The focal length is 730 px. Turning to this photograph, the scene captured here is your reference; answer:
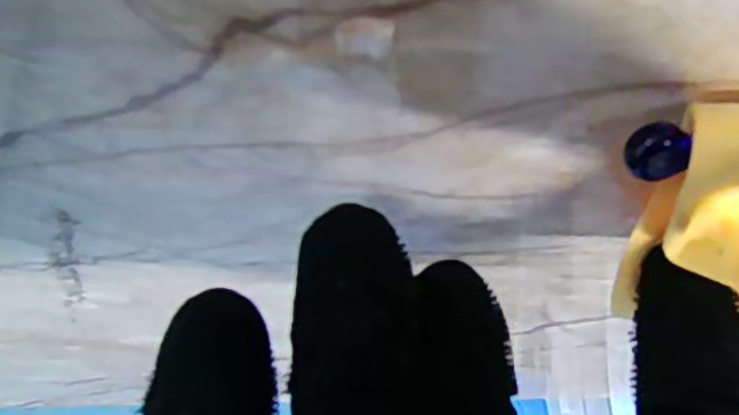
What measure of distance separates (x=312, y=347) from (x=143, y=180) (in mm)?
54

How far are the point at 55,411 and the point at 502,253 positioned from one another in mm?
248

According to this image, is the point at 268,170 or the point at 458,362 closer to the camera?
the point at 458,362

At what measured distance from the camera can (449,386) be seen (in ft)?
0.338

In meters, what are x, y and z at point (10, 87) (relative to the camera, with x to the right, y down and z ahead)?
(-0.048, -0.016, 0.112)

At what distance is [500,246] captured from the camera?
0.559ft

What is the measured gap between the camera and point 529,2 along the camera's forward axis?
3.65 inches

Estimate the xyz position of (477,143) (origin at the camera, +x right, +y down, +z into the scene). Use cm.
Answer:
(1.9, -1.1, 12.5)

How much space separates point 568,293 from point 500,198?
0.072m

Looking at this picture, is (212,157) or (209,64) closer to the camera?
(209,64)

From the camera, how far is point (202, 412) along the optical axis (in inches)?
4.29

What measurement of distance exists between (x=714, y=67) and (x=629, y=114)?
1.5 cm

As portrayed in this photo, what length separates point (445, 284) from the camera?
11.4cm

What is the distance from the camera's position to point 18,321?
21.6cm

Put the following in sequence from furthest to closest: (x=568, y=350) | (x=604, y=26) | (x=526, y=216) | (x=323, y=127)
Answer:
(x=568, y=350), (x=526, y=216), (x=323, y=127), (x=604, y=26)

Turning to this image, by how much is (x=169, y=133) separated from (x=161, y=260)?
0.060 meters

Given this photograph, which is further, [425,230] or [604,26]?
[425,230]

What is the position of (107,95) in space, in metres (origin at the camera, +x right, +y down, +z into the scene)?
(-0.036, -0.015, 0.113)

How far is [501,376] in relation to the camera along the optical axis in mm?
107

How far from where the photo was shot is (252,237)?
0.535 feet

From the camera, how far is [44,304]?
0.203 m

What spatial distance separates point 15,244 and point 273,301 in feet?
0.214

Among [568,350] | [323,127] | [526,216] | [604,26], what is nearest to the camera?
[604,26]
